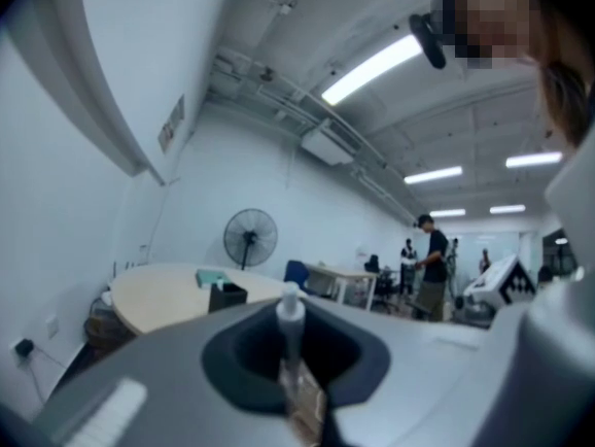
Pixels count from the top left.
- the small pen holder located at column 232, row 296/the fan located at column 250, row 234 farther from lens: the fan
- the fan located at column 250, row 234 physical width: 77.2 cm
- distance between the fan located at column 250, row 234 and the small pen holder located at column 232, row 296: 165.5 cm
